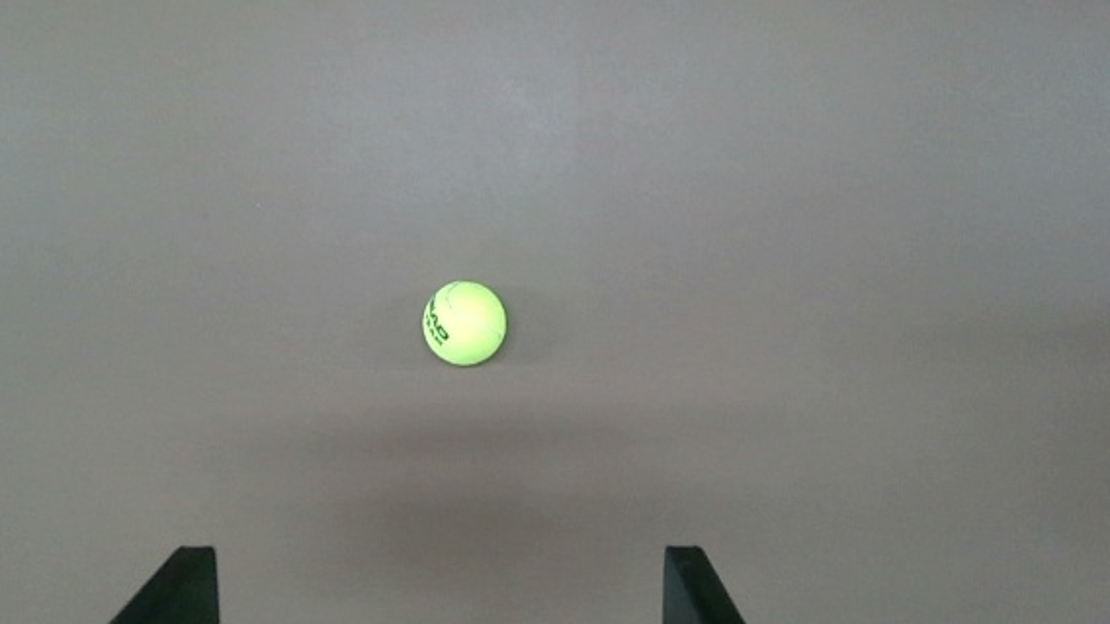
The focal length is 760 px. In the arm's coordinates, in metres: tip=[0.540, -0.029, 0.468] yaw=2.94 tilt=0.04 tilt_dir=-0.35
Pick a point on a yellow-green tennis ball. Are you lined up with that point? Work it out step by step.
Yellow-green tennis ball: pixel (466, 317)
Spot straight below the gripper: (502, 304)
Error right in the picture: about -0.027 m
Error up in the picture: about -0.007 m
Picture right, in the arm's axes = (cos(yaw), sin(yaw)) = (cos(2.94), sin(2.94)) = (-0.980, 0.200)
Picture up, in the arm's axes = (-sin(yaw), cos(yaw)) = (-0.200, -0.980)
Move = error right * picture right + error up * picture up = -0.027 * (-0.980, 0.200) + (-0.007) * (-0.200, -0.980) = (0.028, 0.001) m
New position = tip + move = (0.540, -0.029) + (0.028, 0.001) = (0.568, -0.028) m
Length of the move = sqrt(0.028^2 + 0.001^2) = 0.028 m
Lined up (within 0.02 m)? 0.028 >= 0.02, so no
